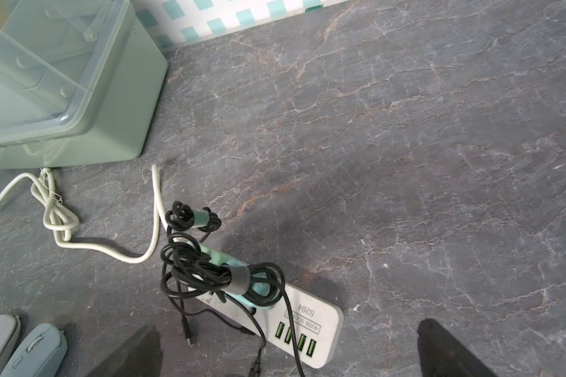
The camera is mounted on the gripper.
fingertips to the white power strip at (x=309, y=324): 0.159 m
